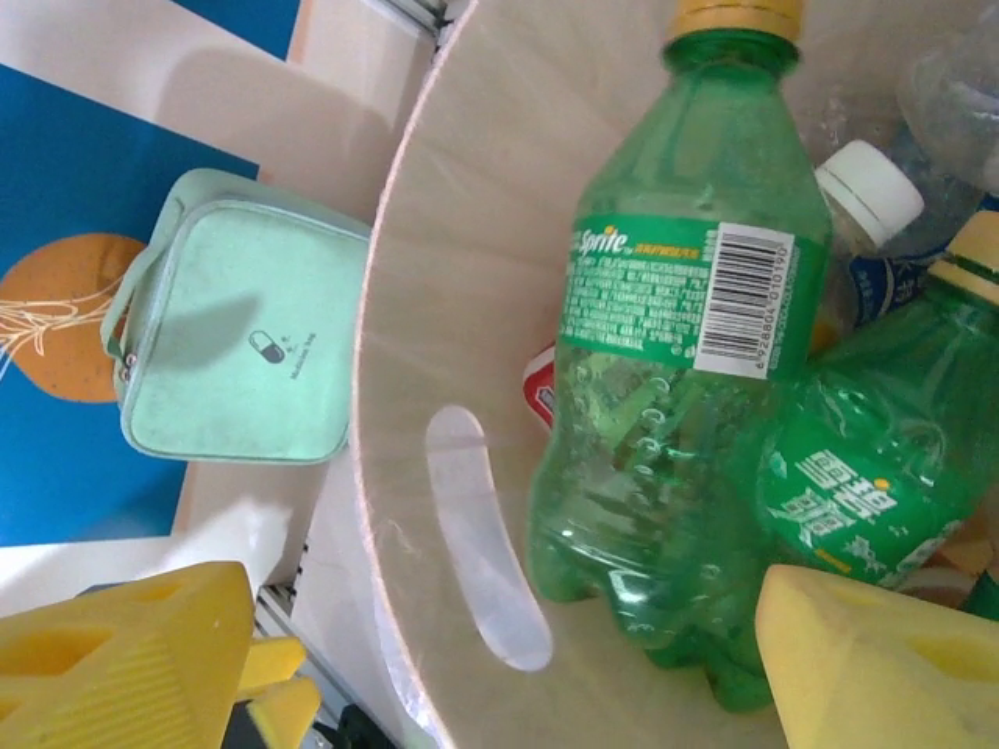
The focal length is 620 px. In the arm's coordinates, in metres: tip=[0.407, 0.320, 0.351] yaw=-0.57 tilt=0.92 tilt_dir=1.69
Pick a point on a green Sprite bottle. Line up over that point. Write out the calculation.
Green Sprite bottle: at (671, 344)
Spot straight below the gripper: (685, 560)
Error right in the picture ~ 0.008 m (measured in the arm's xy plane; from this camera angle, the point appears left of the landing spot)
Error up in the picture ~ 0.048 m
Picture right, in the arm's axes = (cos(yaw), sin(yaw)) = (cos(-0.57), sin(-0.57)) = (0.842, -0.540)
Picture up, in the arm's axes = (-sin(yaw), cos(yaw)) = (0.540, 0.842)
Move = error right * picture right + error up * picture up = 0.008 * (0.842, -0.540) + 0.048 * (0.540, 0.842) = (0.033, 0.036) m
New position = tip + move = (0.407, 0.320) + (0.033, 0.036) = (0.440, 0.356) m
Length of the move = sqrt(0.033**2 + 0.036**2) = 0.049 m
Lined up before the move (within 0.02 m)? 0.049 >= 0.02, so no
